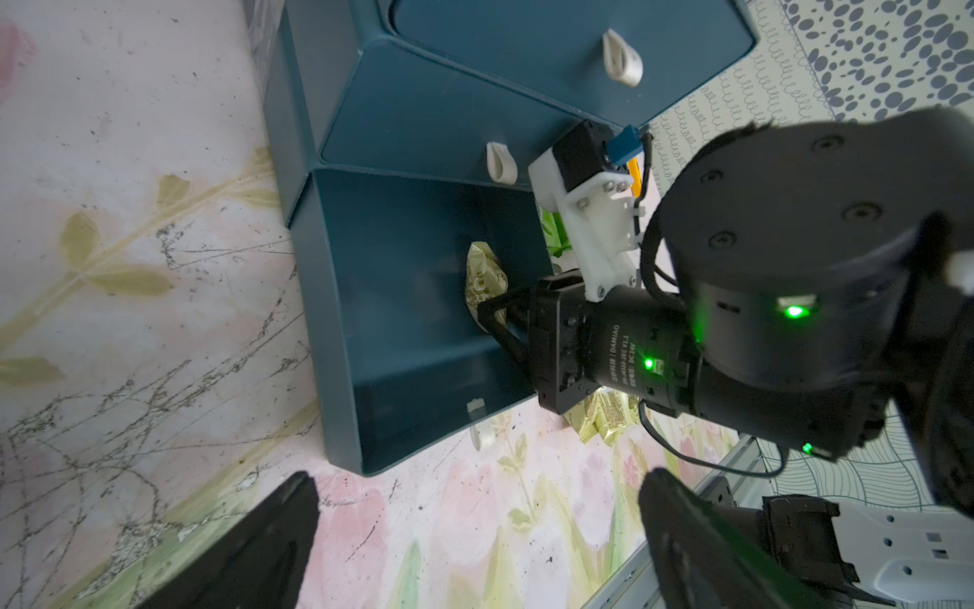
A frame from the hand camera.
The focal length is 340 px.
<question>to point at the drawer seen at (532, 43) how must the gripper move in left right and up down
Give it in inches. Digits only. Use signs: + is left and down.</question>
<answer>(-0.8, -4.3)</answer>
<question>How far ahead of your fingertips is the drawer seen at (532, 43), counting only the way the gripper faces in inches? Digits only.</question>
<answer>3.8</answer>
